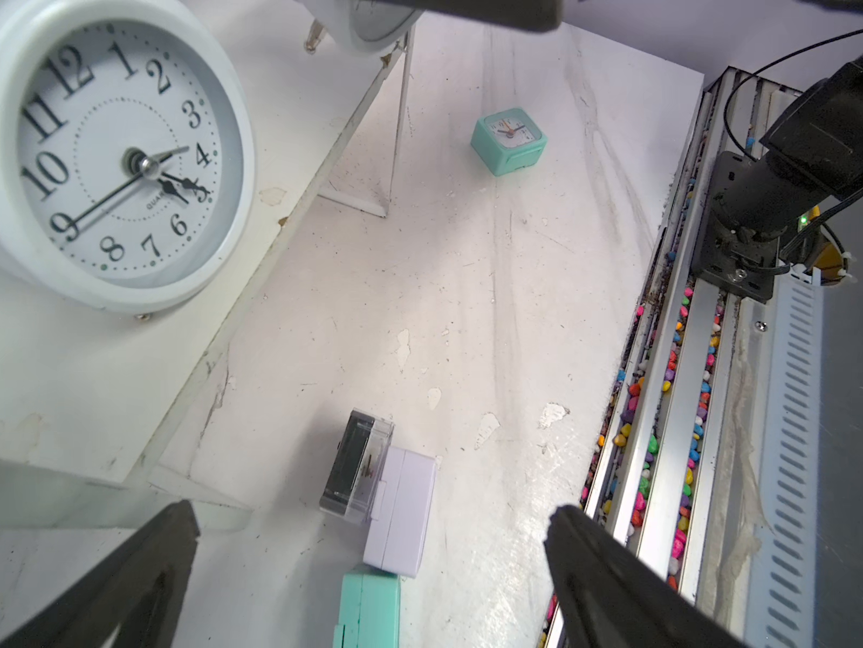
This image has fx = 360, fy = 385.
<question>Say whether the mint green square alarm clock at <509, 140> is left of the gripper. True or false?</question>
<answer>false</answer>
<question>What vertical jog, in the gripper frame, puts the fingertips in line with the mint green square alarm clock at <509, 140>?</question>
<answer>up: 7 centimeters</answer>
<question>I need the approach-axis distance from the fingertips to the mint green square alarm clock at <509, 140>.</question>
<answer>38 centimeters</answer>
